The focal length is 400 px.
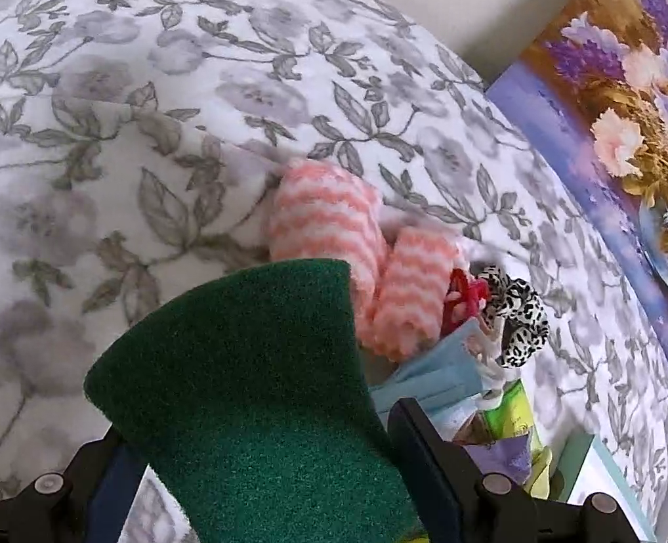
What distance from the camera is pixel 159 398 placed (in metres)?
0.083

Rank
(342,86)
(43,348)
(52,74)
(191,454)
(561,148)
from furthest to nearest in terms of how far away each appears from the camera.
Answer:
(561,148) > (342,86) > (52,74) > (43,348) > (191,454)

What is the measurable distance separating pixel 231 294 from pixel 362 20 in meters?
0.413

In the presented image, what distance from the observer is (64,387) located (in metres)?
0.166

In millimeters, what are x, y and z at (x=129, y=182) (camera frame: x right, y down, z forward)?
(-122, -57, 219)

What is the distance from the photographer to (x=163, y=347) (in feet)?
0.280

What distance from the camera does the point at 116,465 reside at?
0.074 metres

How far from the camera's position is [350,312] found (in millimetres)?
102

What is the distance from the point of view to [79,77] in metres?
0.228

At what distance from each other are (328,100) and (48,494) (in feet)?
1.051

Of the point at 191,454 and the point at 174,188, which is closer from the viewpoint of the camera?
the point at 191,454

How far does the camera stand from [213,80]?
10.77 inches

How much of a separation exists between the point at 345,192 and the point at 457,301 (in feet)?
0.310

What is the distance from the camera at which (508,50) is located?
43.1 centimetres

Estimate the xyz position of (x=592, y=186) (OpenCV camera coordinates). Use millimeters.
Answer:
(322, -108, 415)

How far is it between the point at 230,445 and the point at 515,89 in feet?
1.548

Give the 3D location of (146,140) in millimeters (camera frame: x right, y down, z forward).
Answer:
(-118, -87, 231)

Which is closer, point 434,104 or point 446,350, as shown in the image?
point 446,350

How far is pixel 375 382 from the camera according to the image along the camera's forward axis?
0.790 ft

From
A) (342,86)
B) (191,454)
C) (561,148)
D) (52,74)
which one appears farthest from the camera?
(561,148)

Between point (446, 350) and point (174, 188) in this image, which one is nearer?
point (446, 350)

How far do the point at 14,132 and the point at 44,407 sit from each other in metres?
0.183

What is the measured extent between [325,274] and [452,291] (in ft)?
0.535
